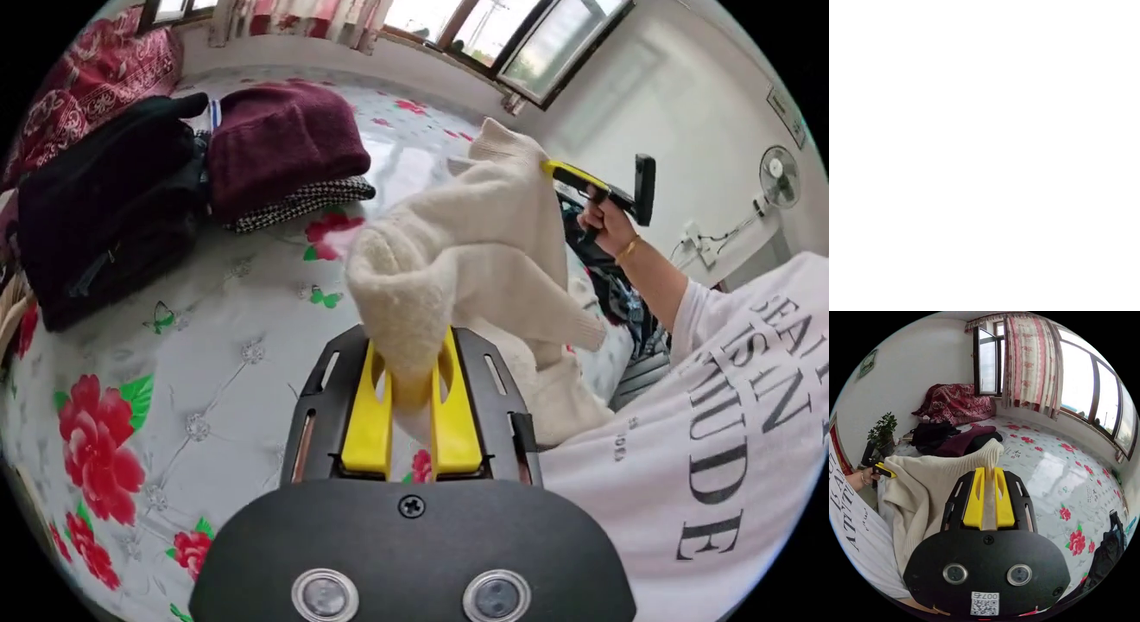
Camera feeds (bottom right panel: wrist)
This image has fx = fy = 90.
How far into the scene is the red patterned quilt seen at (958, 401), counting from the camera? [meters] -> around 0.973 meters
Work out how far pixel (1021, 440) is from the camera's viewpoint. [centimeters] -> around 86.6 centimeters
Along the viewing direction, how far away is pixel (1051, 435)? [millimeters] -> around 1033 millimeters
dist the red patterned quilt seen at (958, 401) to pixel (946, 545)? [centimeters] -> around 136.4 centimeters
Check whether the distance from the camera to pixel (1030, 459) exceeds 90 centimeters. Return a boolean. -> false
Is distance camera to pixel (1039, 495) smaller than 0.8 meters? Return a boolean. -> true
